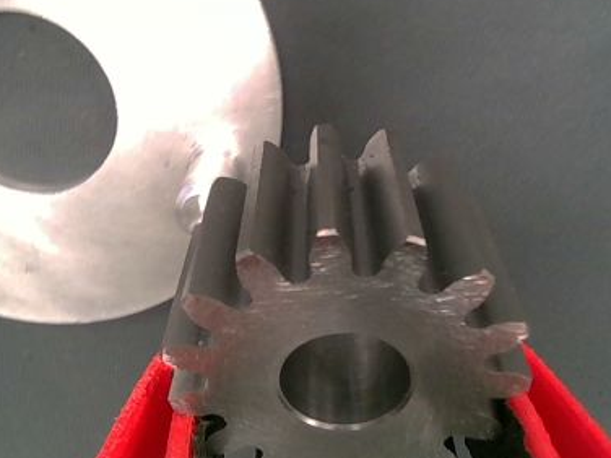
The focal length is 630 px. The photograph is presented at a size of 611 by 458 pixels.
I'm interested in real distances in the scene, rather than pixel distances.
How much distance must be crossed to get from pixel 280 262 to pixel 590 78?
0.428 feet

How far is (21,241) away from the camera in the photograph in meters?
0.17

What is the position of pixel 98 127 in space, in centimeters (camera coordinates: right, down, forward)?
(-5.5, -2.7, 16.3)

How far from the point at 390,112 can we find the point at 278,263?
108 millimetres

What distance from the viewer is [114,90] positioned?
154 mm

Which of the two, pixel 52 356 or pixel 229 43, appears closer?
pixel 229 43

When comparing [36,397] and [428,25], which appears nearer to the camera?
[428,25]

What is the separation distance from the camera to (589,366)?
0.669ft

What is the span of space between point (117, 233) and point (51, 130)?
3.3 centimetres

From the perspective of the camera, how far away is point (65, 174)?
0.552 ft

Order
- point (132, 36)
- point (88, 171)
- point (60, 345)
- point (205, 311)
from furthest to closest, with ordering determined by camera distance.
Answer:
point (60, 345), point (88, 171), point (132, 36), point (205, 311)

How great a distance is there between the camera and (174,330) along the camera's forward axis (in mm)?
71

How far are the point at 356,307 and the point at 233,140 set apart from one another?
0.10 m

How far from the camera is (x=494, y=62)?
6.32 inches

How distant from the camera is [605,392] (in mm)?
209

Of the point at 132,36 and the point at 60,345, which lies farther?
the point at 60,345

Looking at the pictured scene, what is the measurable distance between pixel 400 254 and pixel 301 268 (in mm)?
11

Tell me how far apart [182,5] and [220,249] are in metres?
0.09

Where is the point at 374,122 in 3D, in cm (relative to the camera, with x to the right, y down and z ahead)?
(1.8, -2.8, 16.6)

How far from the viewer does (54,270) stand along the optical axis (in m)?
0.18

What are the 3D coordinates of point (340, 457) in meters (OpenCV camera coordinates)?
(0.004, 0.028, 0.079)

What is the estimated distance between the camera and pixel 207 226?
7.7 cm

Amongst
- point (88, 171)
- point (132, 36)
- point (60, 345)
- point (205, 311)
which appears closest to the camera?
point (205, 311)
